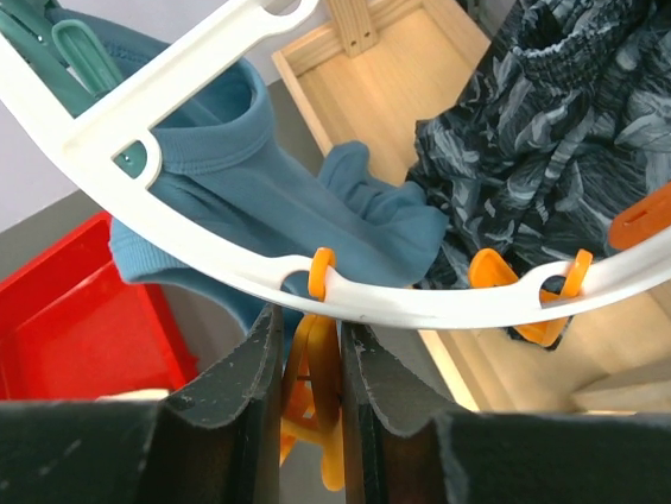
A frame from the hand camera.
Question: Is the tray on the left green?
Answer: No, it's red.

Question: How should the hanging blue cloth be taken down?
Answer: Open the clips holding it before pulling, so the cloth isn't stretched.

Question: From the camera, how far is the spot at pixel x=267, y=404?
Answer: 7.7 cm

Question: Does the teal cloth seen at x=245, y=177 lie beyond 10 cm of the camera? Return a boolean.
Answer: true

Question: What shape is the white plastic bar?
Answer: A curved arc

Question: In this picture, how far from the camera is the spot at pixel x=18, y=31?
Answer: 12.3 cm

